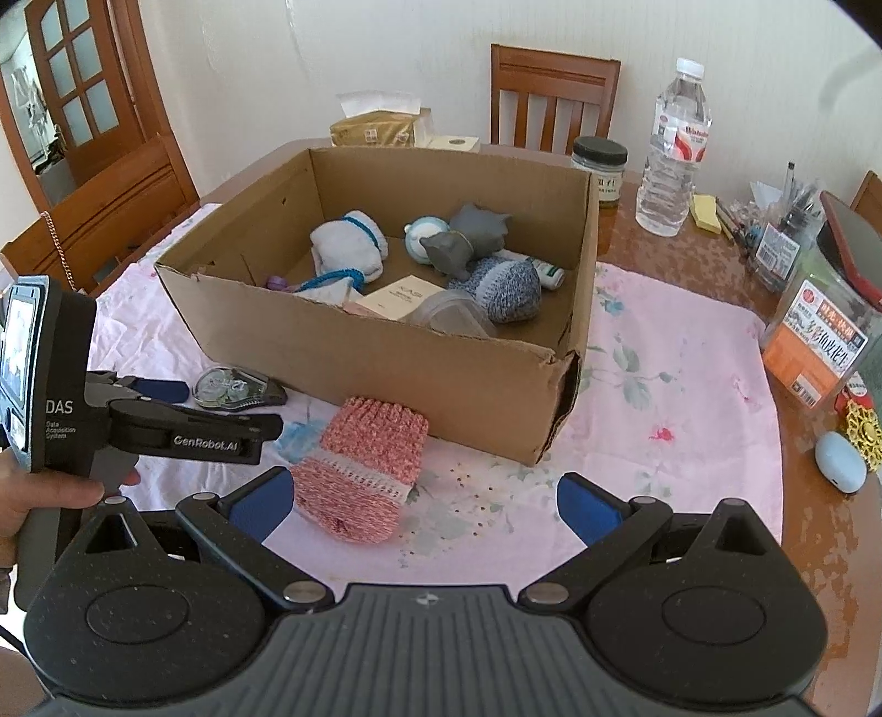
Operator: In a largest-first ranking, would it be wrong to place the pink knitted sock seen at (353, 483) ahead of the cardboard box seen at (503, 394)?
Robot: yes
Operator: Would a student be correct in claiming the camera is closer to the pink knitted sock seen at (353, 483) than to the grey toy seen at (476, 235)?
Robot: yes
Operator: Suppose a gap were cut just big enough for the pink knitted sock seen at (353, 483) to drop through. Could the cardboard box seen at (503, 394) be dropped through it?
Robot: no
